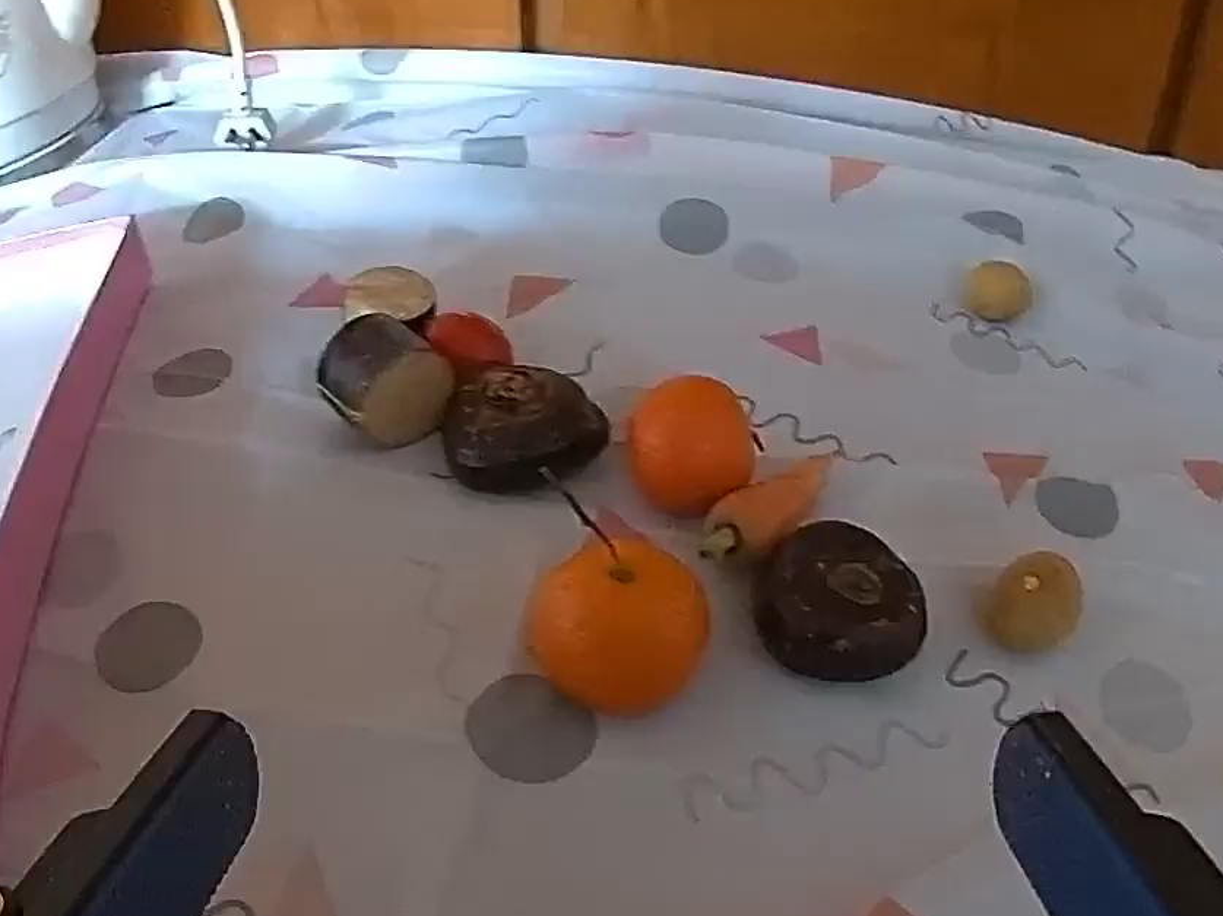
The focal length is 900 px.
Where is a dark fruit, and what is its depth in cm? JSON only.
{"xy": [842, 607], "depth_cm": 20.1}
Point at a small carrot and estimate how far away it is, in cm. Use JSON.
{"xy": [760, 514], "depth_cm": 22.4}
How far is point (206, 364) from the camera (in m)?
0.288
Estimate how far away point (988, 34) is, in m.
0.437
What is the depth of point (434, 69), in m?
0.479
